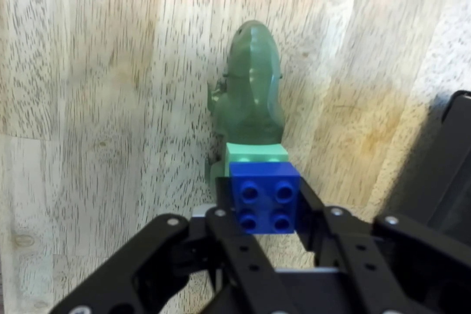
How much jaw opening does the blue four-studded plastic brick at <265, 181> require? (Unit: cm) 3.0 centimeters
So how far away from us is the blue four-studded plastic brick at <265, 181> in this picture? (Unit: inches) 5.8 inches
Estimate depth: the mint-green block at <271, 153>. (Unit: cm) 17.4 centimeters
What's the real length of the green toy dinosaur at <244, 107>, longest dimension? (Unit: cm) 7.0 centimeters
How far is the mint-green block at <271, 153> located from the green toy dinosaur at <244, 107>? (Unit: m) 0.030 meters
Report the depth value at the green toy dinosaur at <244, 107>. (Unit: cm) 17.9 centimeters
